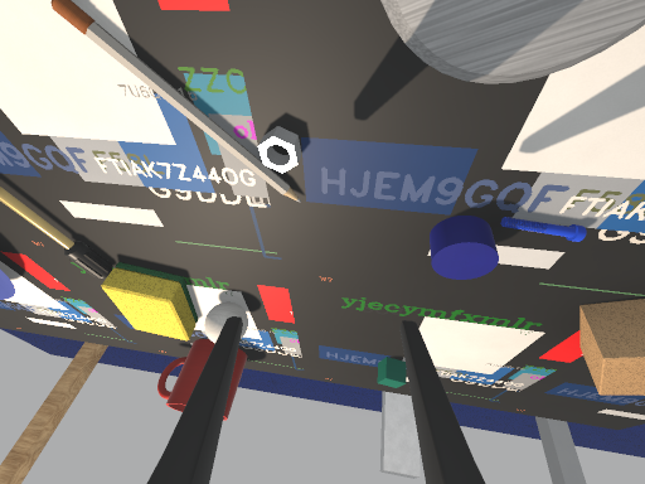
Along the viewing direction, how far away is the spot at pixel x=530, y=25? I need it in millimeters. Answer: about 81 mm
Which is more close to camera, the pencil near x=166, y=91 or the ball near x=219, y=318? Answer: the pencil
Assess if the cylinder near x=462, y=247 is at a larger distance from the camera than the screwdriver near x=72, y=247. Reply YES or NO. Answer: NO
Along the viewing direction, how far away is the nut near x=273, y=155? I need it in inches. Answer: about 6.4 in
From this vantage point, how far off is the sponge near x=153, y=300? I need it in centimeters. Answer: about 27.6 cm
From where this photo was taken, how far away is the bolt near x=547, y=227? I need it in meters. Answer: about 0.167 m
